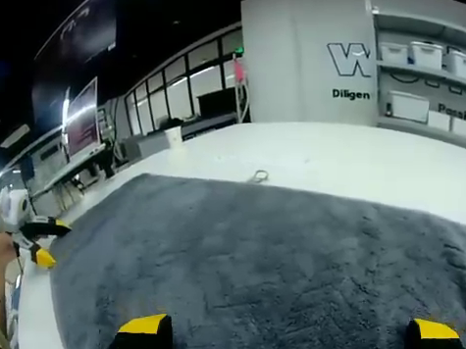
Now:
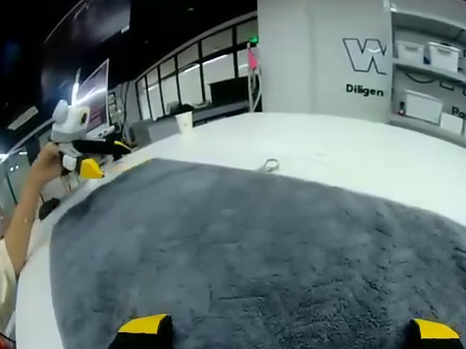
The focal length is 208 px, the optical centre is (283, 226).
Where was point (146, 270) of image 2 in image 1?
[143, 284]
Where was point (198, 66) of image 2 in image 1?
[186, 79]
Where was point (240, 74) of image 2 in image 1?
[228, 86]
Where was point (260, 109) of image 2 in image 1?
[248, 119]
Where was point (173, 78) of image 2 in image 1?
[161, 93]
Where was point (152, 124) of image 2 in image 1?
[142, 139]
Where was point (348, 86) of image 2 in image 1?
[334, 91]
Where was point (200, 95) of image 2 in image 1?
[189, 108]
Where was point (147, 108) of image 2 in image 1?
[137, 123]
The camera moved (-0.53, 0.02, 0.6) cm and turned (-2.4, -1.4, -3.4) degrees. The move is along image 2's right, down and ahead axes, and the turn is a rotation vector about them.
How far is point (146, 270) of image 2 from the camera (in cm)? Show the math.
Same point in image 1: (143, 284)
Lens distortion: too large to triangulate
Depth by eye ≈ 15.5 cm
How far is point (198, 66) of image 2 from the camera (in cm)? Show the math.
Same point in image 1: (186, 79)
Lens distortion: too large to triangulate
Depth by eye ≈ 323.2 cm
